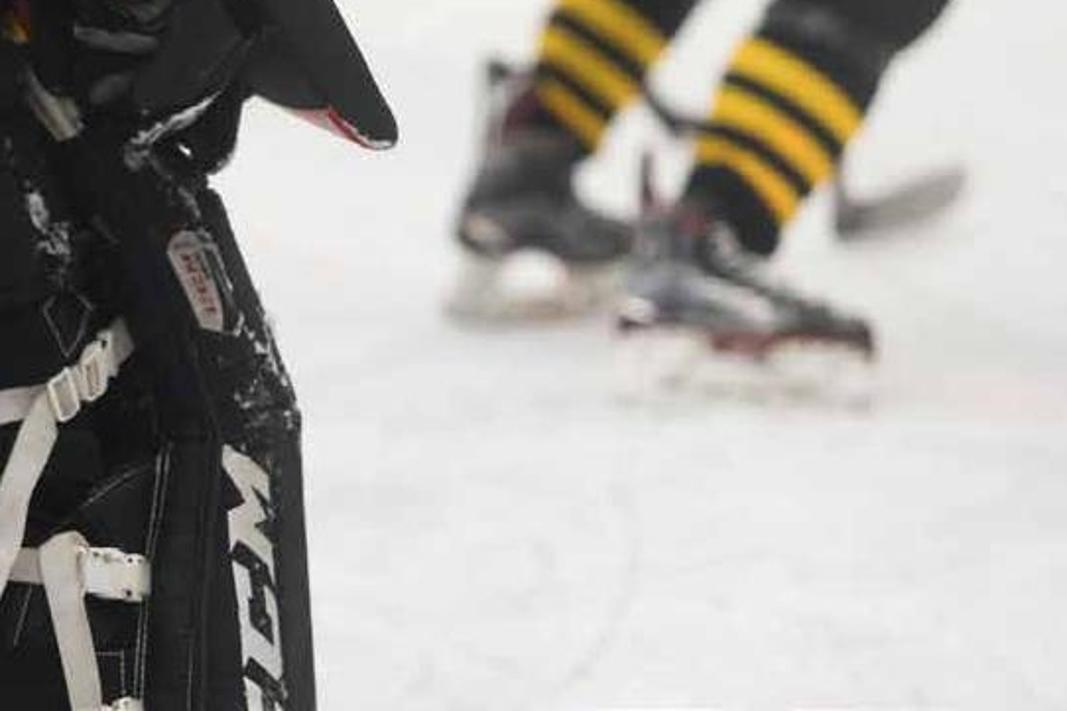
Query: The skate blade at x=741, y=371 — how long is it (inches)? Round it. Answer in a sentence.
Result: The estimate for the length of the skate blade at x=741, y=371 is 12 inches.
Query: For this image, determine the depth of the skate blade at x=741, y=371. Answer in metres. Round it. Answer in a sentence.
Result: The skate blade at x=741, y=371 lies at roughly 4.95 metres from the camera.
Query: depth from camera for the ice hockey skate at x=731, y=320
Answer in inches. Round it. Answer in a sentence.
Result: In this image, the depth of the ice hockey skate at x=731, y=320 is roughly 195 inches.
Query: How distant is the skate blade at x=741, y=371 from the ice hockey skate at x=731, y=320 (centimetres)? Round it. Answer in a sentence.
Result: From the ice hockey skate at x=731, y=320 to the skate blade at x=741, y=371 it is 6 centimetres.
